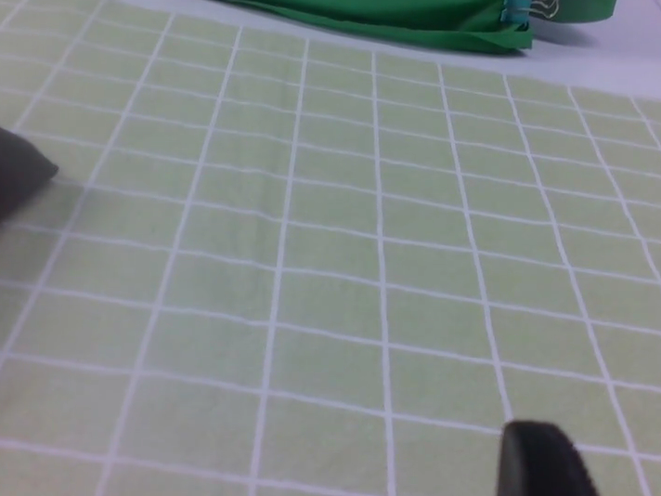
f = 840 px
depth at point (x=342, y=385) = 0.326 m
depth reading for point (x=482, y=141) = 0.522 m
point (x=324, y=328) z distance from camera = 0.352 m
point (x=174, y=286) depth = 0.358 m
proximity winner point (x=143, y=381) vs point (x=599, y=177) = Point (x=143, y=381)
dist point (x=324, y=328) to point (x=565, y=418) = 0.103 m
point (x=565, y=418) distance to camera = 0.333 m
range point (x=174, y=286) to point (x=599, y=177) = 0.278 m
